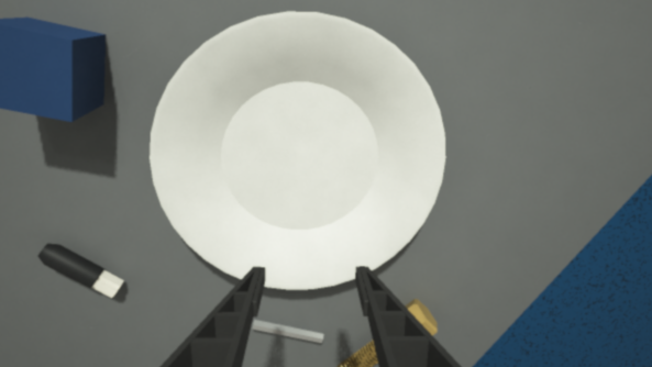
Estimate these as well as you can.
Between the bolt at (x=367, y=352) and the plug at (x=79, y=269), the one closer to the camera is the plug.
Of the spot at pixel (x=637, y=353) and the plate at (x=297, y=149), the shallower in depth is the plate at (x=297, y=149).
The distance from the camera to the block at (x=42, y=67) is 19 cm.
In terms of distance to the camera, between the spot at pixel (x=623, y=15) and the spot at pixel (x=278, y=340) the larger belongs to the spot at pixel (x=278, y=340).
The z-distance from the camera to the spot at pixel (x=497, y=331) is 33 cm.
